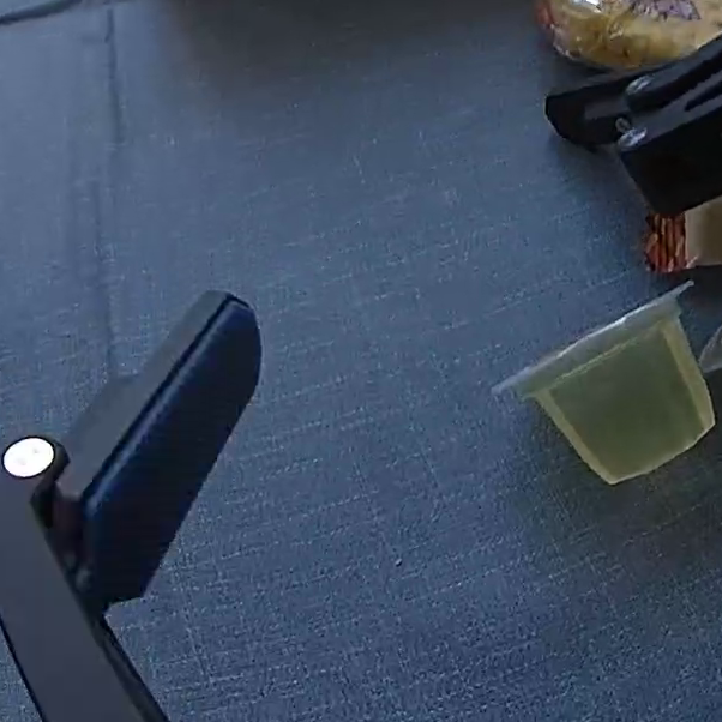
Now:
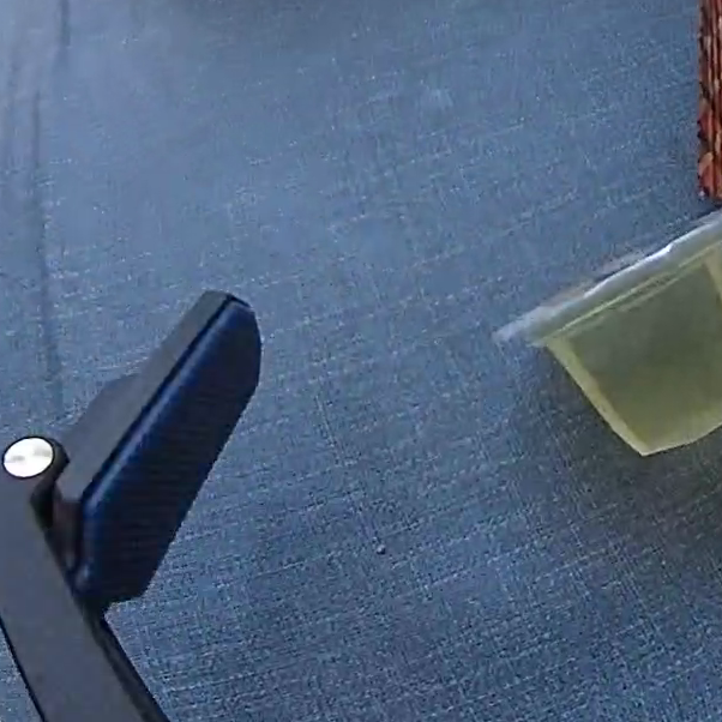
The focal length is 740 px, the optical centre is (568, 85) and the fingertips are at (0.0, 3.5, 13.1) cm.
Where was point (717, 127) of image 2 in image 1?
[664, 214]
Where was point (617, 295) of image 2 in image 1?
[591, 356]
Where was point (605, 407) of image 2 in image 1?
[580, 446]
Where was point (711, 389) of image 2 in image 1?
[667, 433]
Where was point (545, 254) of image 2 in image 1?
[535, 325]
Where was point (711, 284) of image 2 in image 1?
[666, 347]
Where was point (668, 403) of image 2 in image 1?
[632, 444]
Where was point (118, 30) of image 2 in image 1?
[166, 131]
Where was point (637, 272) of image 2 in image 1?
[603, 336]
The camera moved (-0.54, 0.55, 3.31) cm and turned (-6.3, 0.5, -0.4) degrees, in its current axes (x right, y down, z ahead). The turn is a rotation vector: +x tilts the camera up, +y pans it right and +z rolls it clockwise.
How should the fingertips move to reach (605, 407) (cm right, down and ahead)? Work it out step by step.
Match in image 1: (580, 446)
Lens distortion: too large to triangulate
Depth by eye ≈ 11.2 cm
Right of the camera ≈ 0.6 cm
Down from the camera ≈ 5.2 cm
Offset = (right, down, depth) − fingertips = (0.6, 5.2, 11.2) − (0.0, 3.5, 13.1) = (0.6, 1.7, -1.9) cm
Would closing now pinch that exact spot? maybe
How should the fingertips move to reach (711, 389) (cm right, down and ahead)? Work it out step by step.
Match in image 1: (667, 433)
Lens distortion: large, but it mostly cancels out here
Without the rotation = (667, 433) rotated by (6.3, -0.5, 0.4) degrees = (654, 338)
Disparity in x = 654 − 711 = -57 px
Pixels from centre = 654 − 568 = 86 px
Depth = (focal length × move right − pixels from centre × move ahead) ÷ disparity = (740 × (-0.54) − 86 × 3.31) ÷ (-57) = (-399.6 − 284.66) ÷ (-57) = -684.26 ÷ (-57) = 12.0 cm
Right of the camera ≈ 2.5 cm
Down from the camera ≈ 5.3 cm
Offset = (right, down, depth) − fingertips = (2.5, 5.3, 12.0) − (0.0, 3.5, 13.1) = (2.5, 1.8, -1.1) cm
Would closing now pinch that exact spot? maybe
